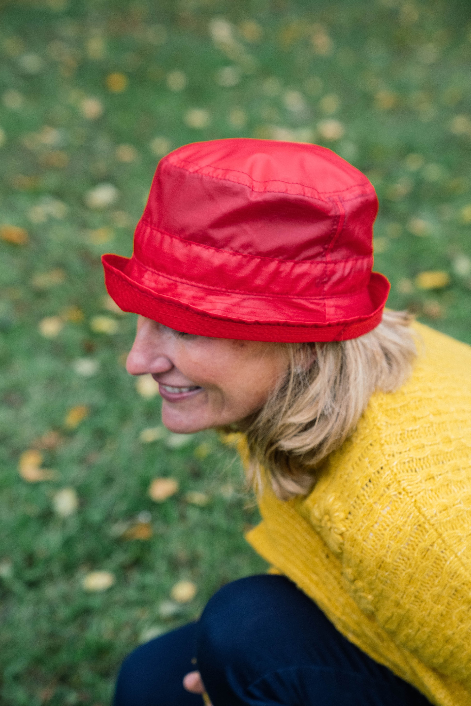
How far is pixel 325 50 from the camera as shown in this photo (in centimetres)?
572

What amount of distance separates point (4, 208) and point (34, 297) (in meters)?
0.89

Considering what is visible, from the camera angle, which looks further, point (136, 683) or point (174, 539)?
point (174, 539)

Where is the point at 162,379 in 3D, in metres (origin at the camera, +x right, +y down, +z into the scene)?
(-0.17, 0.06, 1.25)

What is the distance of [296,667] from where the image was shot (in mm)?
1287

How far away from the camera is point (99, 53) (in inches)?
209

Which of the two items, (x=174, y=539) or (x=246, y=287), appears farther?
(x=174, y=539)

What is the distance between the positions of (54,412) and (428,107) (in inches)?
162

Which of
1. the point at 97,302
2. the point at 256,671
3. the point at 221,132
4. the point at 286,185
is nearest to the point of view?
the point at 286,185

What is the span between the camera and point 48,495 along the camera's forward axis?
2.26 m

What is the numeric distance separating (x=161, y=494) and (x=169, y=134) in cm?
315

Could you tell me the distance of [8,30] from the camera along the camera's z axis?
553 cm

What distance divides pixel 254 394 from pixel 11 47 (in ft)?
18.4

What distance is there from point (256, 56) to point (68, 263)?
11.6 ft

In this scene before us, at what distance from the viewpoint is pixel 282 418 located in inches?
47.2

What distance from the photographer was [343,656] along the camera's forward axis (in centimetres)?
131

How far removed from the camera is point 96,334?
9.61 ft

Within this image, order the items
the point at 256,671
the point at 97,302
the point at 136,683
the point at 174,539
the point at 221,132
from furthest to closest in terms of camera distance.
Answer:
1. the point at 221,132
2. the point at 97,302
3. the point at 174,539
4. the point at 136,683
5. the point at 256,671

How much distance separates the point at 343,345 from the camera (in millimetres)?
1175

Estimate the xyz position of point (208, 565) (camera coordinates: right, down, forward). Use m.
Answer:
(-0.11, 0.83, 2.12)

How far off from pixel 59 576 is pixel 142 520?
1.21 feet

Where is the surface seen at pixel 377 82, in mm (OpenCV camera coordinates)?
(1352, -2575, 5164)

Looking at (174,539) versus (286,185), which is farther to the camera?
(174,539)
